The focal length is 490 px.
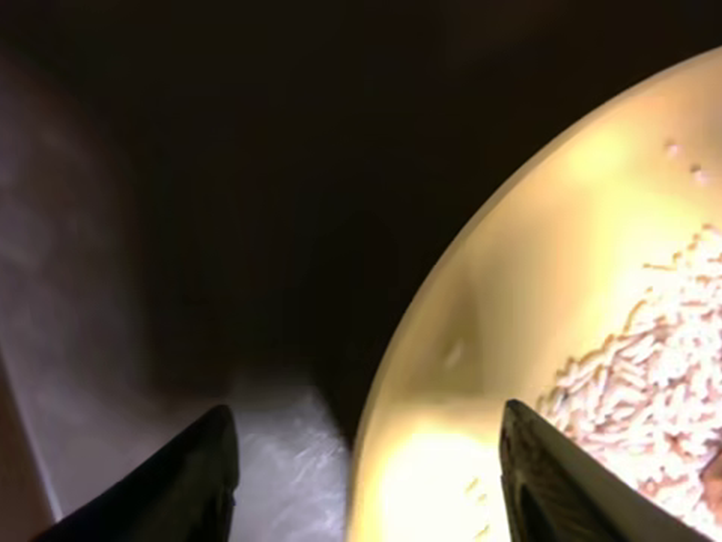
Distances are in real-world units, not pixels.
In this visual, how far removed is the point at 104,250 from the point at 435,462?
85mm

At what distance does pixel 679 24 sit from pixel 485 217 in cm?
5.7

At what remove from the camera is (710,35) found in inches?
3.99

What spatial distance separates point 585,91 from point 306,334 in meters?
0.079

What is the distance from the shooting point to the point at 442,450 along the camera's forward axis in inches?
4.25

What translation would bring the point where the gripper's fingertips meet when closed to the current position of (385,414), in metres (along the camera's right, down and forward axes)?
(0.006, -0.004, 0.007)

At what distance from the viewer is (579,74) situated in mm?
102

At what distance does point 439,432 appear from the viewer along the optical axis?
0.107m

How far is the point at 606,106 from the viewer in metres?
0.100

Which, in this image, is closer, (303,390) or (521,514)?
(521,514)

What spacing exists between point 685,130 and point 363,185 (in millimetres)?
67

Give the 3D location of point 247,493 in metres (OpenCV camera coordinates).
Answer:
(-0.026, 0.052, 0.114)

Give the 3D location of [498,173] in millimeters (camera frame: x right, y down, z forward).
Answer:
(29, -21, 104)

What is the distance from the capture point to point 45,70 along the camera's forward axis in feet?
0.321

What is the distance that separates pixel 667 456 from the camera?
0.346 ft

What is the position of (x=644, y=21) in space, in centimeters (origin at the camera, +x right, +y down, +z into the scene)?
(5.9, -5.2, 10.1)

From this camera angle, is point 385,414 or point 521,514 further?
point 385,414

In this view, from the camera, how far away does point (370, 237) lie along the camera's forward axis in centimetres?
10.5

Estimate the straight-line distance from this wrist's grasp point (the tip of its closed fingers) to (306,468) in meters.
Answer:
0.025

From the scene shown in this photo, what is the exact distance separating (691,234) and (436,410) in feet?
0.218

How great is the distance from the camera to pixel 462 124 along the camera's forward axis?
0.102 metres

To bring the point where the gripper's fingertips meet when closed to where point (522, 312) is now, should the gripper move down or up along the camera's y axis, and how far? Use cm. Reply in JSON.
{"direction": "up", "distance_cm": 2.6}

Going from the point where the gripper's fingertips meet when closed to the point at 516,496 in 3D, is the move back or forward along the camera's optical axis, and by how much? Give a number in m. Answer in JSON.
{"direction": "back", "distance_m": 0.018}

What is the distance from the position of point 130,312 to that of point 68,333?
0.015 metres
